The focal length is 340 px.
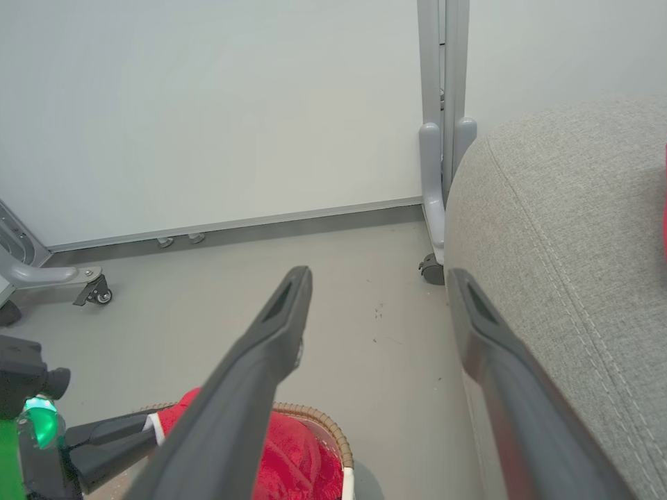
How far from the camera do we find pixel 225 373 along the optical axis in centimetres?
7.4

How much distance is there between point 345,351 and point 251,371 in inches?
20.64

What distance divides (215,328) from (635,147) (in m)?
0.679

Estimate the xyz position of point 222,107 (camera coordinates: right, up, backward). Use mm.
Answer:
(-202, 262, -641)

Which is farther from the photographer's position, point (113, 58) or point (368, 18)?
point (113, 58)

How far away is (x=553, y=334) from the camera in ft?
0.622

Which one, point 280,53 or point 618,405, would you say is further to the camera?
point 280,53

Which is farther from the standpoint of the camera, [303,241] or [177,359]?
[303,241]

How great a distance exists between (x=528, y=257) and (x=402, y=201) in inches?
20.98

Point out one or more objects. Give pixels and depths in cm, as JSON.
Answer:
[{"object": "seat", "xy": [588, 241], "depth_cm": 20.3}]

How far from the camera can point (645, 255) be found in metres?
0.176

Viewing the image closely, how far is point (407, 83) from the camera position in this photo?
0.590m

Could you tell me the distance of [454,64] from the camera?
562mm

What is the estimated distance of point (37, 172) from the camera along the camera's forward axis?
2.470 feet

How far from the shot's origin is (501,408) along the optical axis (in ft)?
0.214

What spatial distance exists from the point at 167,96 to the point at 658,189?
71.1cm

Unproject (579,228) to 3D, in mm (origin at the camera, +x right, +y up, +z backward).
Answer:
(165, 14, -213)

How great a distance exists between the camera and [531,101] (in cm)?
58.6
